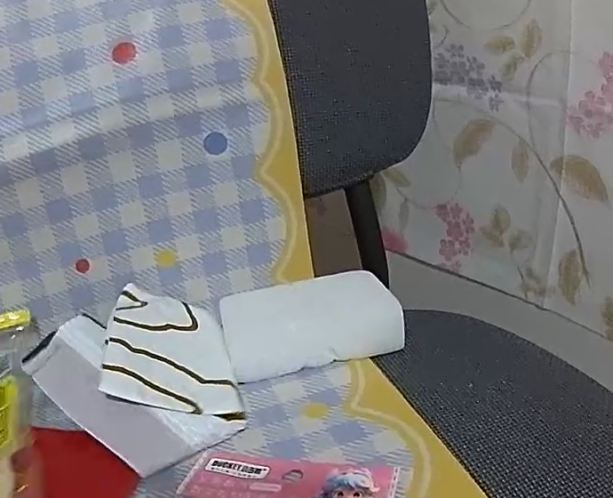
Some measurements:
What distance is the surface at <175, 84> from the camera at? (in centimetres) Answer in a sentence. Measured from the camera, the surface at <175, 84> is 33.0 centimetres away.
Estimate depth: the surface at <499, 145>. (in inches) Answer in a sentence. The depth of the surface at <499, 145> is 18.0 inches.
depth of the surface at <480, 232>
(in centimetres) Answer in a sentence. The surface at <480, 232> sits 50.1 centimetres from the camera.
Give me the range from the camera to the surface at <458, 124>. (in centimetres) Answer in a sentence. The distance between the lens and the surface at <458, 124> is 48.5 centimetres.
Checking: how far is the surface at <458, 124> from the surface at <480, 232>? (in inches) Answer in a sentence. The surface at <458, 124> and the surface at <480, 232> sit about 4.0 inches from each other.
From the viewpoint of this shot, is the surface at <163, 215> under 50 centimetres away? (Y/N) Y
